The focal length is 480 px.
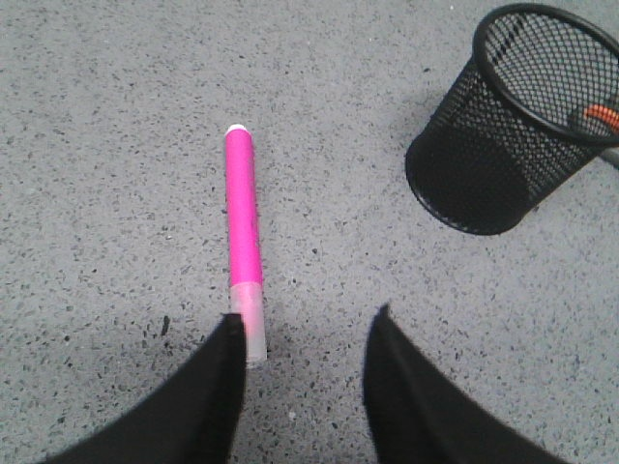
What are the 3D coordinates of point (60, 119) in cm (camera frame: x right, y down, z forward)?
(-13.8, -5.2, 26.6)

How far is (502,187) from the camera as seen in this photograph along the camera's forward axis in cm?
25.3

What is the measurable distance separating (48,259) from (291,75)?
0.183 metres

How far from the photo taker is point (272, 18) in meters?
0.342

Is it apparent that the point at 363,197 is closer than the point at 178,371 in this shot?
No

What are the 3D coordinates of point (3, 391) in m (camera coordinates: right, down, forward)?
(-0.127, 0.074, 0.199)

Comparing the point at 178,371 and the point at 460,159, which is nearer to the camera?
the point at 178,371

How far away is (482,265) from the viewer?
27.9 cm

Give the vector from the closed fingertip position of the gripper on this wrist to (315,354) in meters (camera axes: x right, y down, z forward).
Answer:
(0.003, 0.036, 0.117)

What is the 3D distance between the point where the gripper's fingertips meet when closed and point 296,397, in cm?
11.8

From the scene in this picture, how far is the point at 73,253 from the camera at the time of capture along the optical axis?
0.232 meters

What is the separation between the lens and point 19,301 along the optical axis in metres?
0.217

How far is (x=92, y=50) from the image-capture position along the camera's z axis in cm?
29.3

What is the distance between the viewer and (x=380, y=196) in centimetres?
28.6

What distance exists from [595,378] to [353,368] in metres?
0.135

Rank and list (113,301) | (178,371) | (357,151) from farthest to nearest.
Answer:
(357,151) → (113,301) → (178,371)

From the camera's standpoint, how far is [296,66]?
0.324m

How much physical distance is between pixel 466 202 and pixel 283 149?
11.1 cm

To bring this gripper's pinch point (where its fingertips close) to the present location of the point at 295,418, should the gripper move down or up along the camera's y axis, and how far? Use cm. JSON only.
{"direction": "down", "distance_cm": 6.0}

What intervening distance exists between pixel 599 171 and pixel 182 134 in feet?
0.926

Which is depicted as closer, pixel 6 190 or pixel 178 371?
pixel 178 371

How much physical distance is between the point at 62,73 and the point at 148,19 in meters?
0.069

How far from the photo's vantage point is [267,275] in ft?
0.814

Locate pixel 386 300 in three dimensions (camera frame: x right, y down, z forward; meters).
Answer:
(0.041, 0.047, 0.255)

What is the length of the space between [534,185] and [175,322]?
19.1 centimetres

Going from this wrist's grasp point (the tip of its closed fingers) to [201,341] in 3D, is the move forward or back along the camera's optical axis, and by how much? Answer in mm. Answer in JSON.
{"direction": "forward", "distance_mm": 105}

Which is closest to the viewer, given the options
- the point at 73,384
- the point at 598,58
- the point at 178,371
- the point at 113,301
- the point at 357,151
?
the point at 178,371
